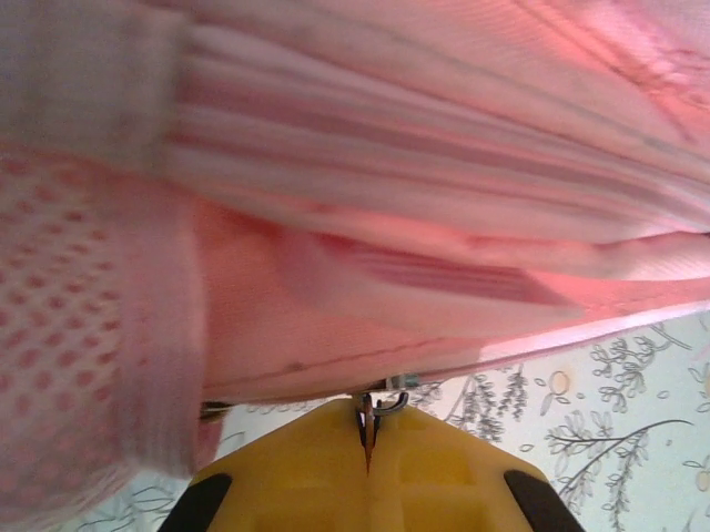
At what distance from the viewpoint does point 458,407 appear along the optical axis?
14.7 centimetres

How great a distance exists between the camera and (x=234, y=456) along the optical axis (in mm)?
69

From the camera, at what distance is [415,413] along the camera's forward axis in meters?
0.083

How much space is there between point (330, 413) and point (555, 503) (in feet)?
0.138

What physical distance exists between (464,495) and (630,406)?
0.510 ft

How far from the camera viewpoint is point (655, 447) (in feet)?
0.584

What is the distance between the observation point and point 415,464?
0.072m

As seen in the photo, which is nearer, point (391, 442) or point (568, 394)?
point (391, 442)

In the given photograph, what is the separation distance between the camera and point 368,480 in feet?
0.203

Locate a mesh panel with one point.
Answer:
(66, 333)

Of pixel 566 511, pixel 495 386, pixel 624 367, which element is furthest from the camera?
pixel 624 367

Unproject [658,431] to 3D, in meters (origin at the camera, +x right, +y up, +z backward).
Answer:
(0.126, -0.070, -0.180)

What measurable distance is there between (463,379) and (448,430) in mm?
75

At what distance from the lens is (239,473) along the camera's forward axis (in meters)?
0.064

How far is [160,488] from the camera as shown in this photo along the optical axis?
0.364ft

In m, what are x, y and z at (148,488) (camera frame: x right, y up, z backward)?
(-0.054, -0.057, -0.110)

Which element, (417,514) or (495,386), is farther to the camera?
(495,386)

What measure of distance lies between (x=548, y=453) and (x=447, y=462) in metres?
0.109
